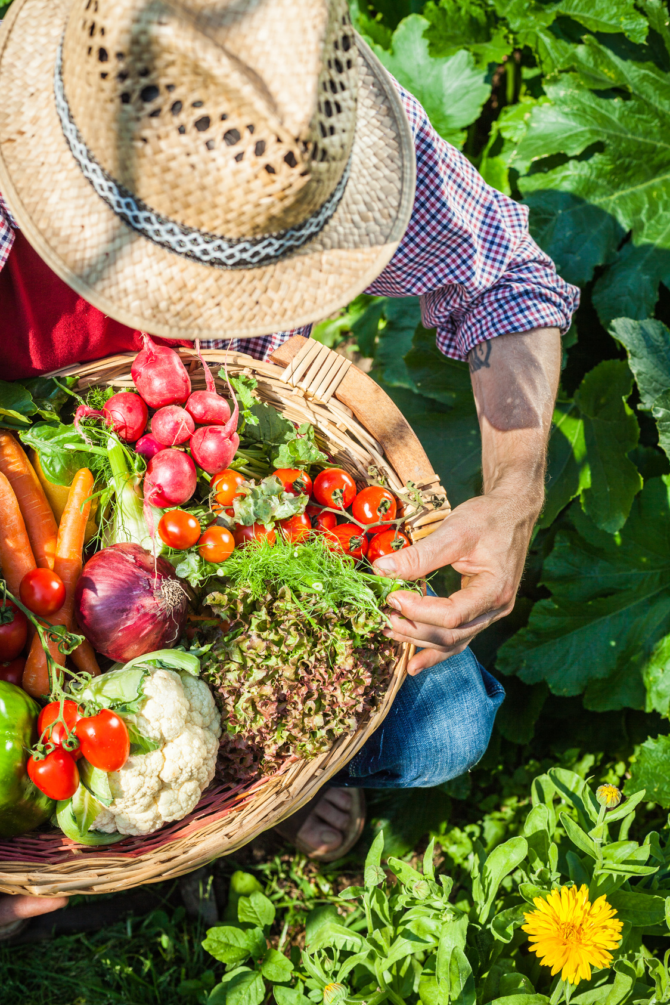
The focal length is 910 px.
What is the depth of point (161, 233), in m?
0.490
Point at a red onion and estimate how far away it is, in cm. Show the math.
Pixel: (130, 602)
Opposite edges: (93, 554), (164, 648)
Size in pixels = √((164 - 93)² + (648 - 554)²) = 118 px
True size ≈ 8.7 cm
Depth = focal length × true size / size in pixels = 910 × 8.7 / 118 = 67.1 cm
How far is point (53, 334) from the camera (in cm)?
71.1
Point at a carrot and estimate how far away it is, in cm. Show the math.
Pixel: (70, 578)
Opposite edges: (41, 695), (86, 467)
Size in pixels = √((86 - 41)² + (695 - 467)²) = 232 px
True size ≈ 18.4 cm
Depth = focal length × true size / size in pixels = 910 × 18.4 / 232 = 72.2 cm
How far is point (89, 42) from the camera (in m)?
0.456
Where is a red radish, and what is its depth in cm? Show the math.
Pixel: (216, 443)
Opposite edges: (202, 467), (236, 398)
Size in pixels = √((236 - 202)² + (467 - 398)²) = 77 px
True size ≈ 6.1 cm
Depth = focal length × true size / size in pixels = 910 × 6.1 / 77 = 72.1 cm
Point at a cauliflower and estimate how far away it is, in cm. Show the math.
Pixel: (170, 763)
Opposite edges: (132, 833), (198, 679)
Size in pixels = √((198 - 132)² + (833 - 679)²) = 168 px
True size ≈ 12.2 cm
Depth = focal length × true size / size in pixels = 910 × 12.2 / 168 = 66.1 cm
